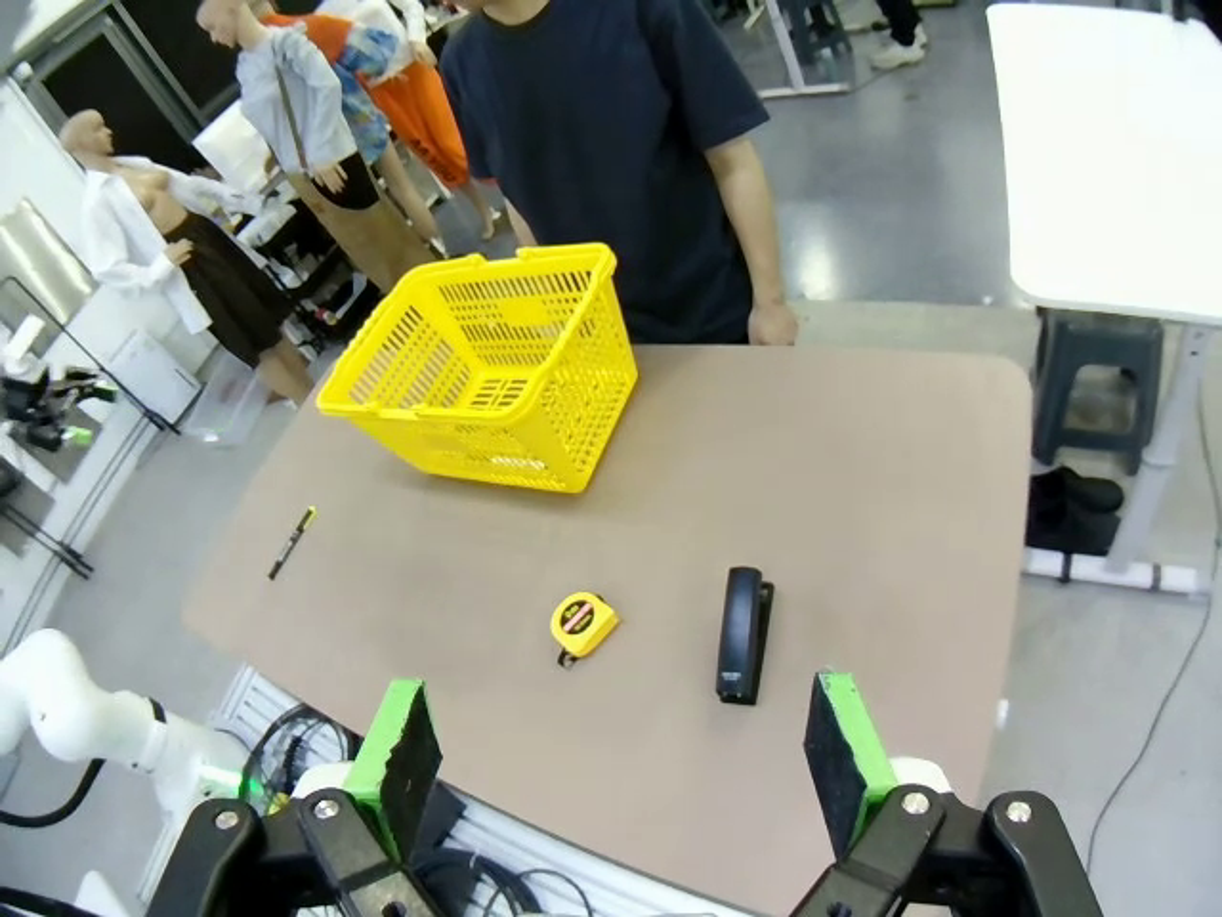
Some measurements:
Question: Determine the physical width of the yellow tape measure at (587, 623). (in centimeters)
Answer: approximately 6.2 centimeters

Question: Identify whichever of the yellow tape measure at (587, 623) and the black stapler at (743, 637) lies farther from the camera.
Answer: the yellow tape measure

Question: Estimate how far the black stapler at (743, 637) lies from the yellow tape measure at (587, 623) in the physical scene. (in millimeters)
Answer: approximately 172 millimeters

